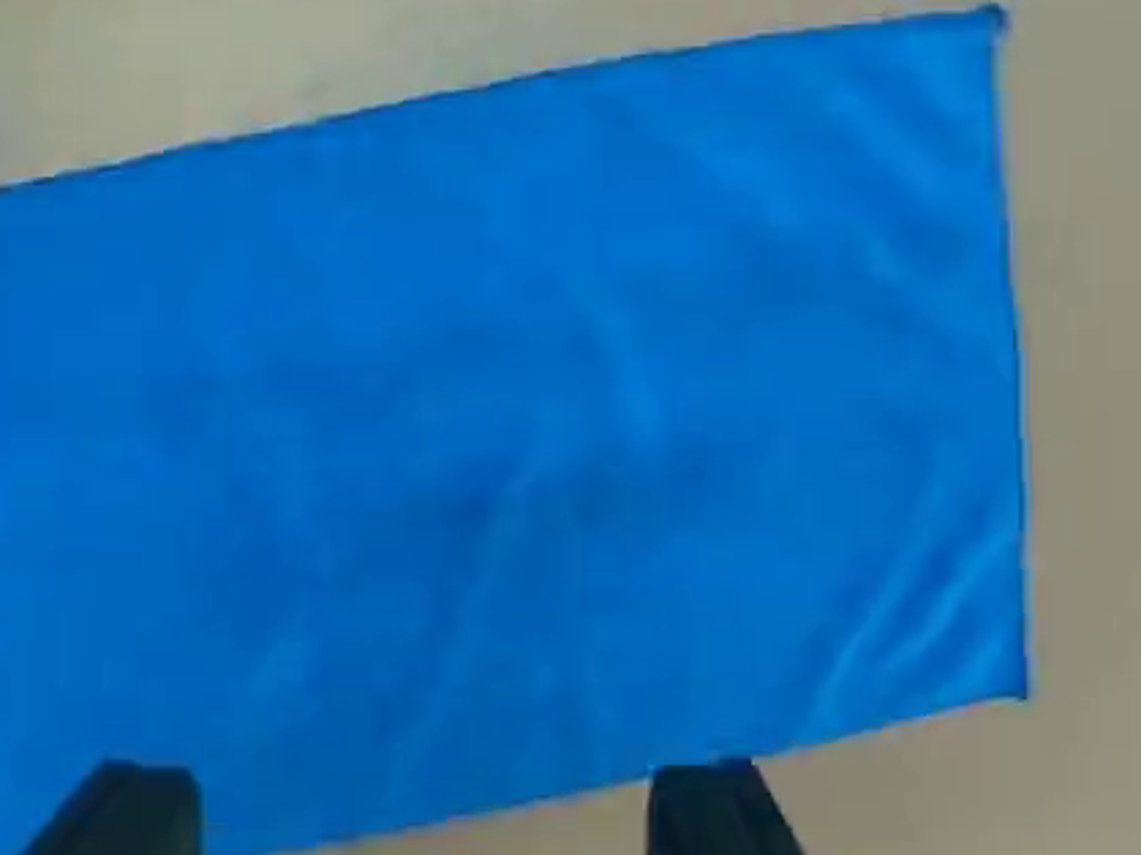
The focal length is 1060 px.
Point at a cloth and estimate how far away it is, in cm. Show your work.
Location: (505, 445)
Edges: (248, 140), (389, 831)
Size in pixels = √((389 - 248)² + (831 - 140)²) = 705 px
Actual size ≈ 34.2 cm
Depth = focal length × actual size / size in pixels = 1060 × 34.2 / 705 = 51.4 cm
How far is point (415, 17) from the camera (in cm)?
44.5
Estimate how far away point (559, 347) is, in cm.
48.0
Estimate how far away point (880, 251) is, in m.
0.480
